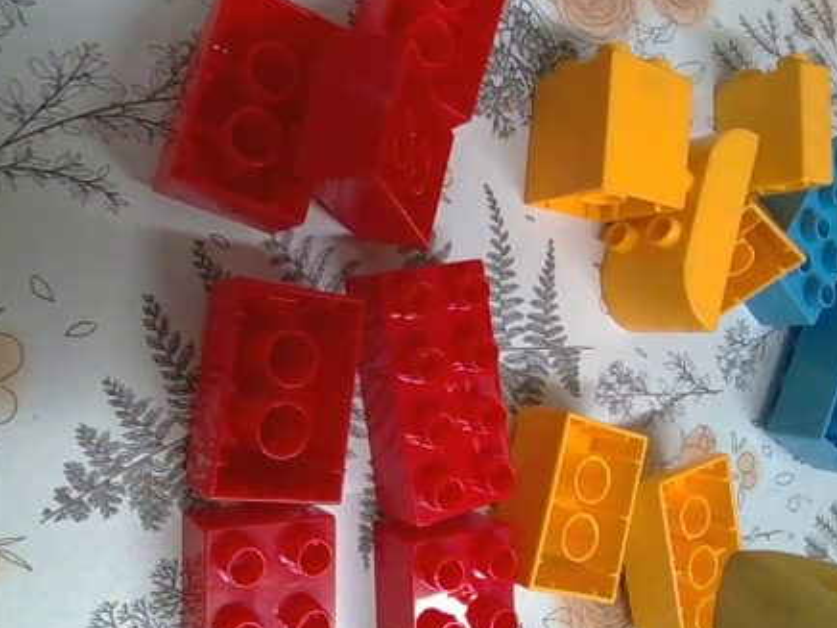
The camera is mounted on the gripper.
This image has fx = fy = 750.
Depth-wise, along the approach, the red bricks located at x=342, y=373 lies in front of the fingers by 0.080 m.
